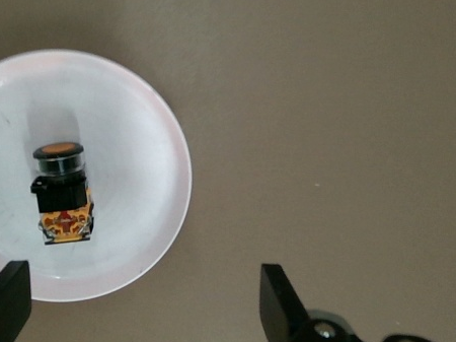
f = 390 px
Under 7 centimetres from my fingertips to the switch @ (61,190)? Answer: no
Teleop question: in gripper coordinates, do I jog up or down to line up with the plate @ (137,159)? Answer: up
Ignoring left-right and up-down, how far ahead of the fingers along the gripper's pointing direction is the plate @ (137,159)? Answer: around 135 millimetres
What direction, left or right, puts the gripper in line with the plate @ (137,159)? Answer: left
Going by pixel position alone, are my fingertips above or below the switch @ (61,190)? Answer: below
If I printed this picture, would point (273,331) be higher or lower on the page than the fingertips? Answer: lower
